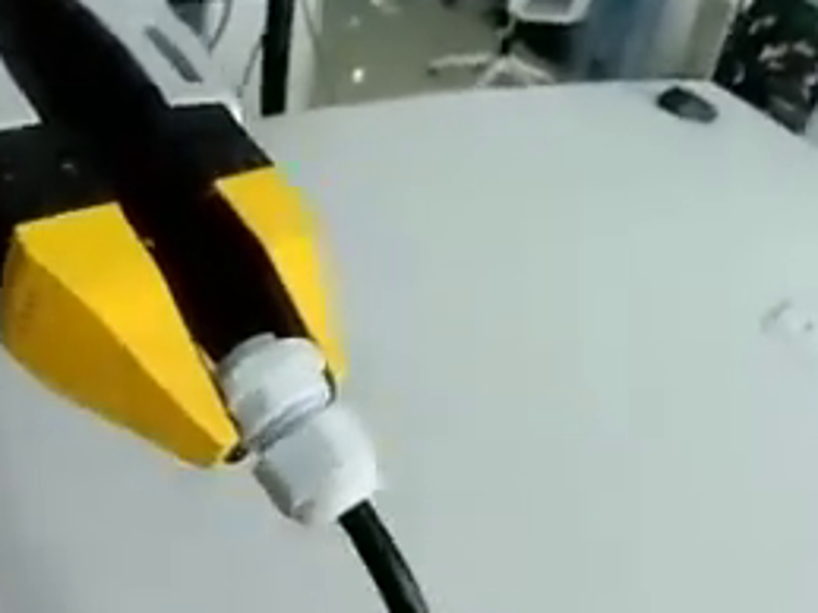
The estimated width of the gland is 0.017 m.
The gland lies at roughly 0.103 m from the camera.
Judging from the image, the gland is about 0.032 m long.
